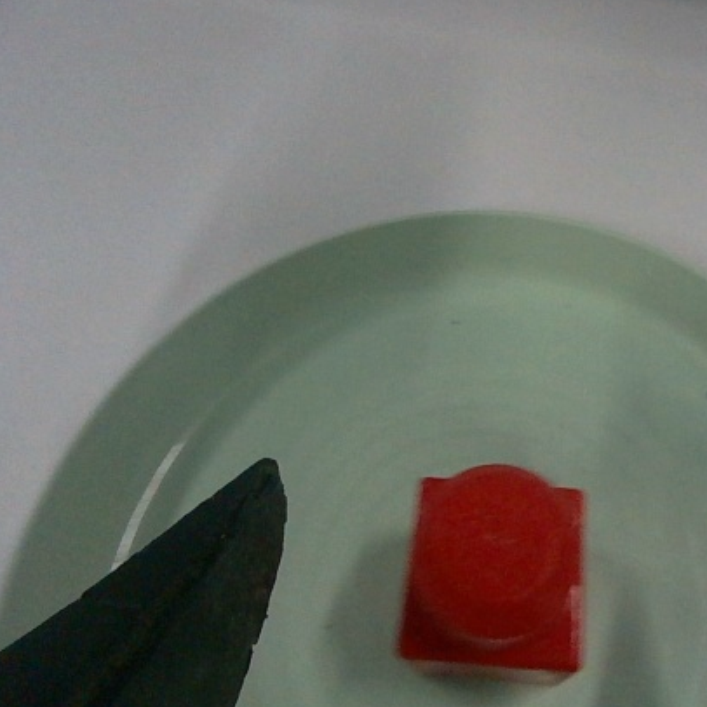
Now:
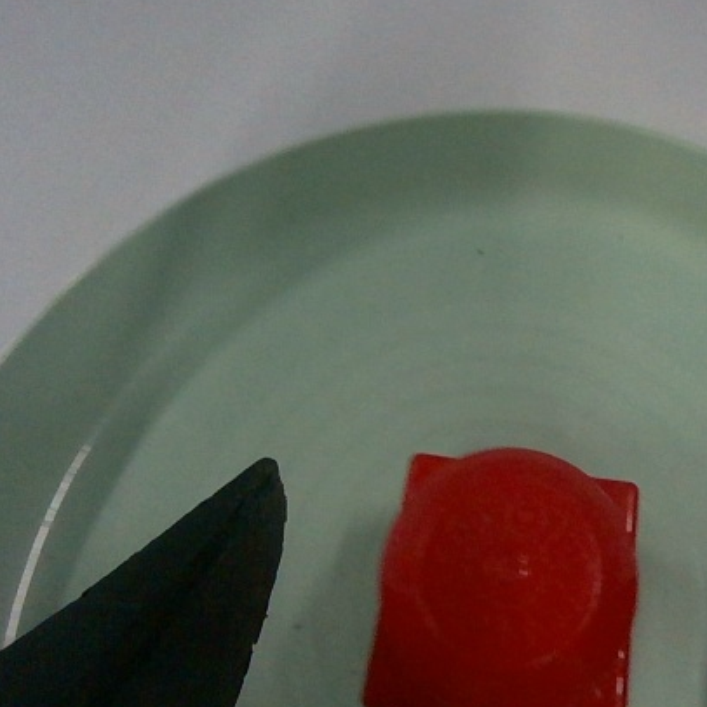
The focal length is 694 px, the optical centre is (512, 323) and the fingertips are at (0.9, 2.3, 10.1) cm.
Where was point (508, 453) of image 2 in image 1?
[490, 467]
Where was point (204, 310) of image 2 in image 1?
[233, 382]
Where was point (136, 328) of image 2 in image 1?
[181, 399]
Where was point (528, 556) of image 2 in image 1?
[507, 532]
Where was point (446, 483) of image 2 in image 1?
[452, 494]
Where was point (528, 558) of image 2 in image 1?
[507, 533]
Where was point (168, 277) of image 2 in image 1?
[203, 358]
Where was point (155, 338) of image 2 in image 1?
[196, 408]
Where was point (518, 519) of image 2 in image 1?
[499, 509]
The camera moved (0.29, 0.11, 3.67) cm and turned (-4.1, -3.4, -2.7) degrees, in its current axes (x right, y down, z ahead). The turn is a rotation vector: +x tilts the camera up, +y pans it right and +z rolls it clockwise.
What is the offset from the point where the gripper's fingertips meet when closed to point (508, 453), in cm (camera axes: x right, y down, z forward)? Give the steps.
Match in image 1: (490, 467)
Lens distortion: small
With the camera's turn undone = (490, 467) rotated by (4.1, 3.4, 2.7) degrees = (526, 416)
Parallax in y = 416 - 453 = -37 px
Pixels from centre = 416 - 323 = 93 px
Depth = (focal length * move down - pixels from centre * move ahead) / parallax = (694 * 0.11 - 93 * 3.67) / (-37) = (76.34 - 341.31) / (-37) = -264.97 / (-37) = 7.2 cm
Right of the camera = (x - centre x) * depth / focal length = (508 - 512) * 7.2 / 694 = 0.0 cm
Down from the camera = (y - centre y) * depth / focal length = (453 - 323) * 7.2 / 694 = 1.3 cm
Offset = (right, down, depth) - fingertips = (0.0, 1.3, 7.2) - (0.9, 2.3, 10.1) = (-0.9, -1.0, -2.9) cm
Is that point where the fingertips would close? no
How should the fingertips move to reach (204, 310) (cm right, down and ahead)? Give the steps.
Match in image 1: (233, 382)
Lens distortion: small
With the camera's turn undone = (233, 382) rotated by (4.1, 3.4, 2.7) degrees = (279, 320)
Parallax in x = 279 - 204 = 75 px
Pixels from centre = 279 - 512 = -233 px
Depth = (focal length * move right - pixels from centre * move ahead) / parallax = (694 * 0.29 - (-233) * 3.67) / 75 = (201.26 - (-855.11)) / 75 = 1056.37 / 75 = 14.1 cm
Right of the camera = (x - centre x) * depth / focal length = (204 - 512) * 14.1 / 694 = -6.3 cm
Down from the camera = (y - centre y) * depth / focal length = (310 - 323) * 14.1 / 694 = -0.3 cm
Offset = (right, down, depth) - fingertips = (-6.3, -0.3, 14.1) - (0.9, 2.3, 10.1) = (-7.2, -2.6, 4.0) cm
Is that point where the fingertips would close? no
